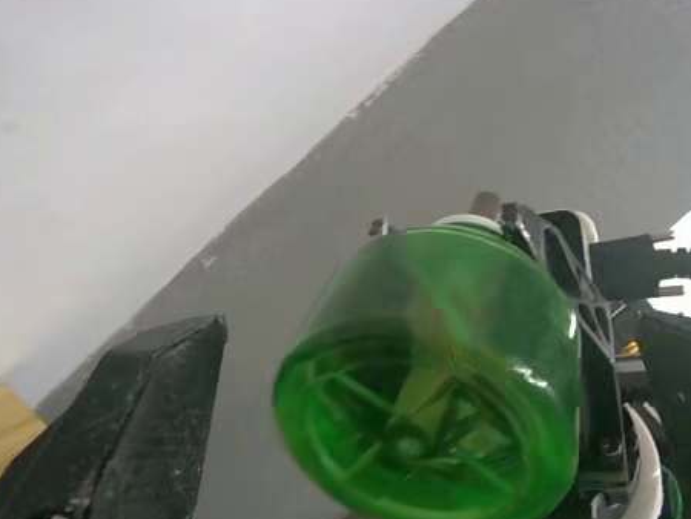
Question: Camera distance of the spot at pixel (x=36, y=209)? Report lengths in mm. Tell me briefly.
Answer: It's 379 mm away.

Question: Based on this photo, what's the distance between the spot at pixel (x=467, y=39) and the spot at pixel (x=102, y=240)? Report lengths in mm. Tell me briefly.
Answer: approx 507 mm

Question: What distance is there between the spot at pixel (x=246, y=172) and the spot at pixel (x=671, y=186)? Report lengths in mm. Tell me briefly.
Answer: That's roughly 554 mm.

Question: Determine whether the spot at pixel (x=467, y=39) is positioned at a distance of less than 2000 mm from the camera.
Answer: Yes

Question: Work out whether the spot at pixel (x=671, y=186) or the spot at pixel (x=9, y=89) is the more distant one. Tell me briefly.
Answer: The farther one is the spot at pixel (x=671, y=186).

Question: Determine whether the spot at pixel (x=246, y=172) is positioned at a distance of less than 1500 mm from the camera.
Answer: Yes

